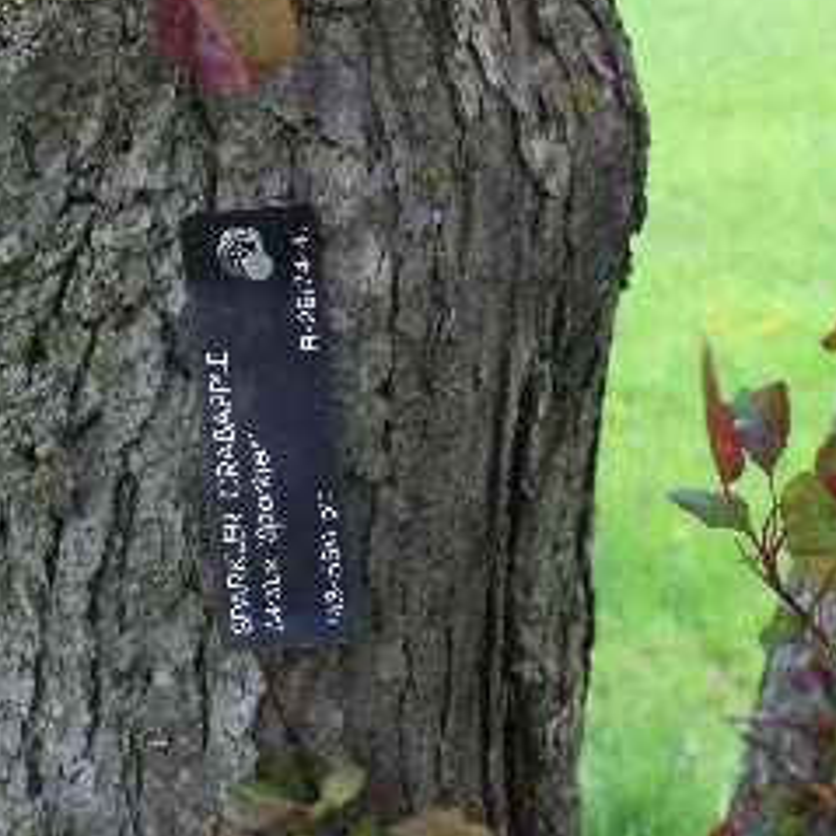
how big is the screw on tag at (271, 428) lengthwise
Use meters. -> 0.094 m
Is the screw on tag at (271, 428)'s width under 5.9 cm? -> Yep
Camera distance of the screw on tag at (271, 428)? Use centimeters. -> 64.0 cm
